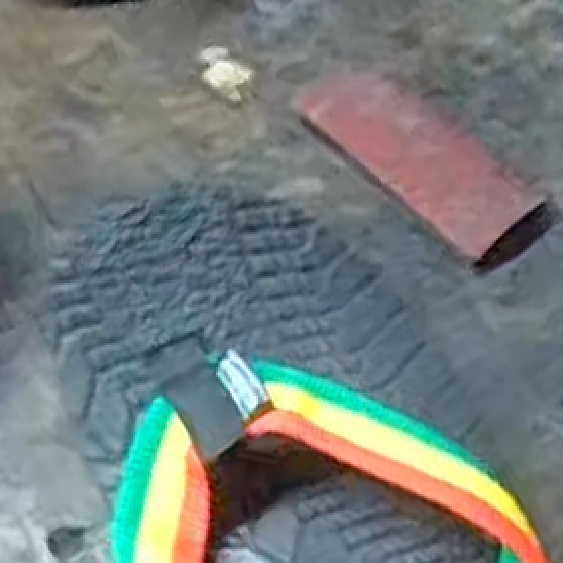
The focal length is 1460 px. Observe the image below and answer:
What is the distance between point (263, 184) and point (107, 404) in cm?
12.6

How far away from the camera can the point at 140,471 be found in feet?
1.344

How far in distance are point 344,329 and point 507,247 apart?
8.0cm

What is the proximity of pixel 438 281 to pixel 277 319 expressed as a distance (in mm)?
77

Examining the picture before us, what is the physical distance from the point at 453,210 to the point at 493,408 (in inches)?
3.24

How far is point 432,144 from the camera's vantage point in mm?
532

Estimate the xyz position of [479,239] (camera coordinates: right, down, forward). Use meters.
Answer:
(0.068, -0.015, 0.502)

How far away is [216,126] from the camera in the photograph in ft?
1.792

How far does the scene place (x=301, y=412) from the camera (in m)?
0.403

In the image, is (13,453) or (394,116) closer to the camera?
(13,453)

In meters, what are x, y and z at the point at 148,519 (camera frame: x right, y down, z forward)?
(-0.036, 0.065, 0.400)

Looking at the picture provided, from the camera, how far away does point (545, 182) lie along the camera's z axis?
531 mm

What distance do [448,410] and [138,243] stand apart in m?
0.110

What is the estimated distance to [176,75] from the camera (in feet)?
1.837

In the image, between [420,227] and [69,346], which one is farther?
[420,227]

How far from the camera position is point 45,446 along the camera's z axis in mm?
466

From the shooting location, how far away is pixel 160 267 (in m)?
0.453

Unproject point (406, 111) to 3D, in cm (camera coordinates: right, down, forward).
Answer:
(4.6, -6.3, 54.1)

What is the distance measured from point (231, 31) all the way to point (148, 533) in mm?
243

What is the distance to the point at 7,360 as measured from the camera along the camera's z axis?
48.1 cm
